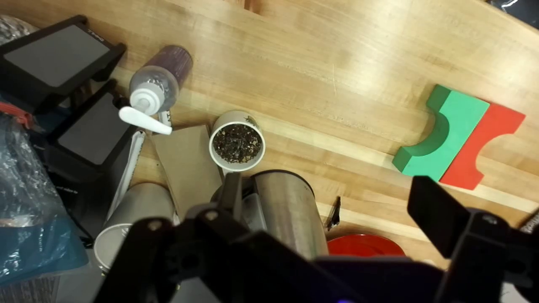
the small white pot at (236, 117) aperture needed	3.1 inches.
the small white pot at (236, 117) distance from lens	17.4 inches.
